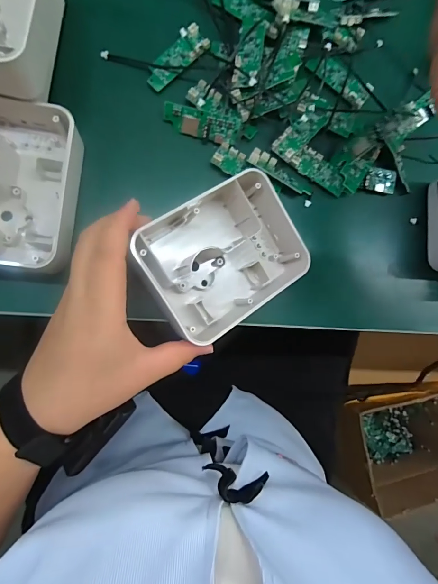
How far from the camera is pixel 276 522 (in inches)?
8.87

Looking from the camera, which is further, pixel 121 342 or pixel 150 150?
pixel 150 150

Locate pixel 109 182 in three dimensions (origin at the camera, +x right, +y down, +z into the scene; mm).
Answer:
(-100, -100, 297)

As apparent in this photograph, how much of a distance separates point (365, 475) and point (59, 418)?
2.439 ft

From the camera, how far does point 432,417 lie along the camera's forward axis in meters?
0.918

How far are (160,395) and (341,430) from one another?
0.574 meters

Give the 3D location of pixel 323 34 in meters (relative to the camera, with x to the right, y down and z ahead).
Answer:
(0.105, -0.260, 0.330)

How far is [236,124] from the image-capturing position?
30.1cm

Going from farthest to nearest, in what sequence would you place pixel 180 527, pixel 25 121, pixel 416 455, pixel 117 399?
pixel 416 455
pixel 25 121
pixel 117 399
pixel 180 527

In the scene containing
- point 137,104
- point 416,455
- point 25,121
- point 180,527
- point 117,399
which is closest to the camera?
point 180,527

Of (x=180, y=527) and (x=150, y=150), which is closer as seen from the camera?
(x=180, y=527)

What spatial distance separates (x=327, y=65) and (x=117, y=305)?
0.317 meters

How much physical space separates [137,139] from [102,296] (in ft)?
0.568

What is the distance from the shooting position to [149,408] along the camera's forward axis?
14.83 inches

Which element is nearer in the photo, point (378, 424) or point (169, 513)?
point (169, 513)

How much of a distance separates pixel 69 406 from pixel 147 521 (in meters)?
0.087

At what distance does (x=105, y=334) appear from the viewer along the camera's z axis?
0.210 m

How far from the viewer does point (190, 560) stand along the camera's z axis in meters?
0.188

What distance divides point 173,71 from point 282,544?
389 millimetres

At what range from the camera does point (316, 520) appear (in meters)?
0.234

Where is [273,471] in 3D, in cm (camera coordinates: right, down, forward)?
(4.4, 14.6, 26.5)

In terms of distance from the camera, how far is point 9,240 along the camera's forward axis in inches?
10.40

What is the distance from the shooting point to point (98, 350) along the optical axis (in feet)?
0.685
